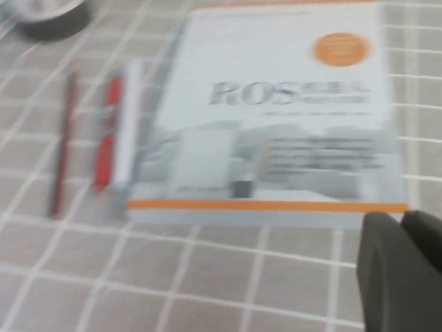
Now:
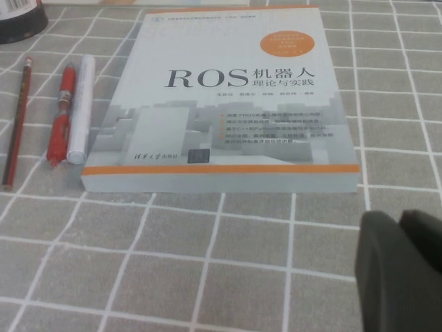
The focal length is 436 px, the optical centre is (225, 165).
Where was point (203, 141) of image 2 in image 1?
[246, 172]
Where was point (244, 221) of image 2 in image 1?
[287, 263]
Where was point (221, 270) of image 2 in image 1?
[263, 320]
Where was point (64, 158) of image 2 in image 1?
[109, 184]
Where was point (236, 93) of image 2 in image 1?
[282, 113]
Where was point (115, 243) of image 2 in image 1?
[159, 281]
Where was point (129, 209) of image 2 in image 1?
[172, 243]
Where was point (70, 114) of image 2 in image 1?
[115, 133]
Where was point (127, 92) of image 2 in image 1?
[171, 110]
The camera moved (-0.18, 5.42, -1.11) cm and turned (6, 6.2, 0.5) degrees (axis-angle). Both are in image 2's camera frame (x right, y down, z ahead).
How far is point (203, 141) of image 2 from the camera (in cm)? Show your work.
Same point in image 1: (246, 172)
Lens distortion: small
Without the rotation = (246, 172) rotated by (-6, -6.2, -0.5) degrees = (199, 218)
Parallax in y = 218 − 141 = 77 px
Pixels from centre = 218 − 165 = 53 px
Depth = (focal length × move down − pixels from centre × move ahead) ÷ parallax = (436 × 5.42 − 53 × (-1.11)) ÷ 77 = (2363.12 − (-58.83)) ÷ 77 = 2421.95 ÷ 77 = 31.5 cm
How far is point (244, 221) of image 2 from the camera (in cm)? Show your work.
Same point in image 1: (287, 263)
Lens distortion: small
Without the rotation = (287, 263) rotated by (-6, -6.2, -0.5) degrees = (242, 311)
Parallax in y = 311 − 221 = 90 px
Pixels from centre = 311 − 165 = 146 px
Depth = (focal length × move down − pixels from centre × move ahead) ÷ parallax = (436 × 5.42 − 146 × (-1.11)) ÷ 90 = (2363.12 − (-162.06)) ÷ 90 = 2525.18 ÷ 90 = 28.1 cm
